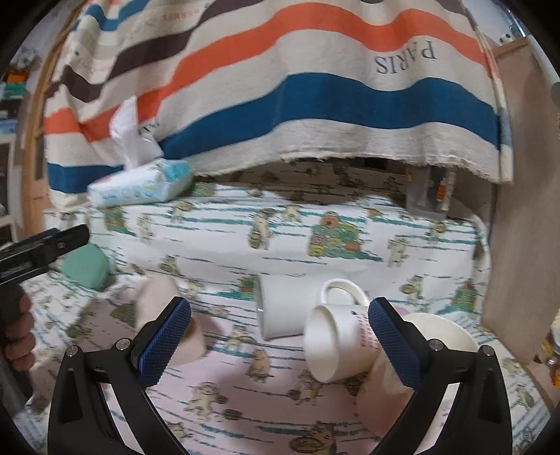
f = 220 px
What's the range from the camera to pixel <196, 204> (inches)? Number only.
11.8
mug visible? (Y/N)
Y
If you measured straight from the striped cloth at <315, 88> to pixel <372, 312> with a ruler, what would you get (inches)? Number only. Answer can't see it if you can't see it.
9.4
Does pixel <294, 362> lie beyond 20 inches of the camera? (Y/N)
N
